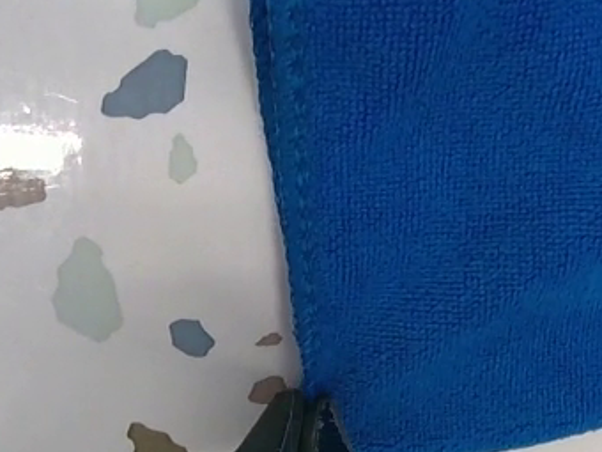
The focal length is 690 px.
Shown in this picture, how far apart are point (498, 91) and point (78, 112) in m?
0.075

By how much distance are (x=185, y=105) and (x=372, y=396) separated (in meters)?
0.073

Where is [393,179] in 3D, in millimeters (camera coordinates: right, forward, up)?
(18, 134, 9)

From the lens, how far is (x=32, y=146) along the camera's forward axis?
0.398 ft

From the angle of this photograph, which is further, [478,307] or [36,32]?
[478,307]

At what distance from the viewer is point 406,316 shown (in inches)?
5.63

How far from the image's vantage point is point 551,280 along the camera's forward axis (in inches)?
5.68

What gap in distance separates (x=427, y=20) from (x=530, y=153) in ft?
0.110

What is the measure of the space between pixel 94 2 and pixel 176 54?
14 mm

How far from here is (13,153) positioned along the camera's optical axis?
121 mm

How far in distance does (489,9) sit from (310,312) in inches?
2.58

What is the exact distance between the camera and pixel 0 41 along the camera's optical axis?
115 mm

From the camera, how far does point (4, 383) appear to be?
0.137m

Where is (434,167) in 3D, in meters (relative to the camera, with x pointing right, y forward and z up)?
(0.026, 0.134, 0.011)

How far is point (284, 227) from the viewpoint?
13.2cm

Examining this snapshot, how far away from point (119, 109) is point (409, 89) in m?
0.051

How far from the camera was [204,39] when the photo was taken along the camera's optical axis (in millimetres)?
119

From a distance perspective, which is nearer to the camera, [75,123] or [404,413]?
[75,123]

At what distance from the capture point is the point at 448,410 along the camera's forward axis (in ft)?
0.502

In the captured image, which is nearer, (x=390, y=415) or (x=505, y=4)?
(x=505, y=4)

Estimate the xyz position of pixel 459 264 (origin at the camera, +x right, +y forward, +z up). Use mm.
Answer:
(33, 141, -8)
